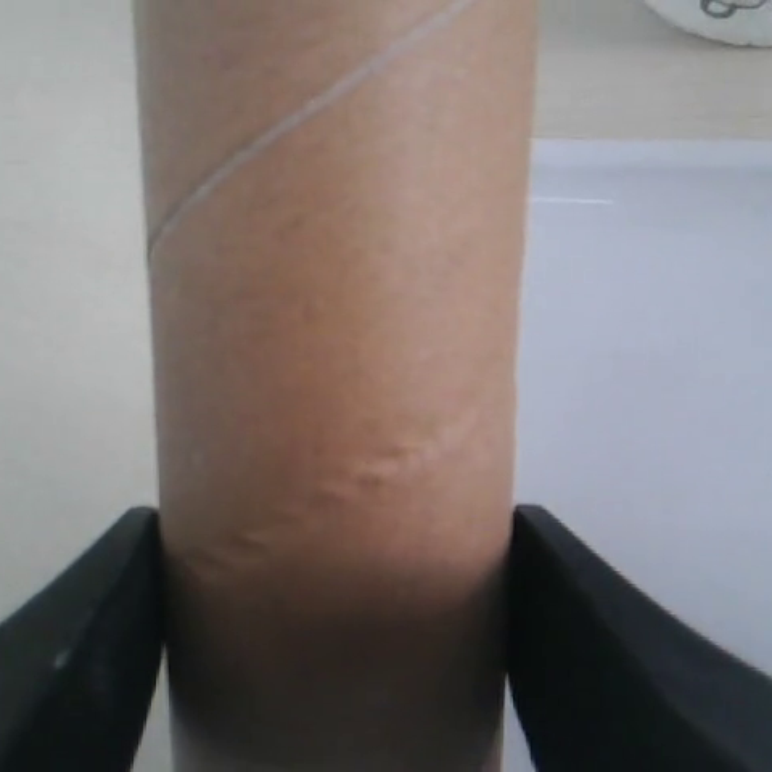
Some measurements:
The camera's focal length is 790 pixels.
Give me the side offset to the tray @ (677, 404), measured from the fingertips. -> Right by 0.077 m
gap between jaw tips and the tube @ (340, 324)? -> 0.053 m
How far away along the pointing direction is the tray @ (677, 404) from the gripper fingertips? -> 0.061 m
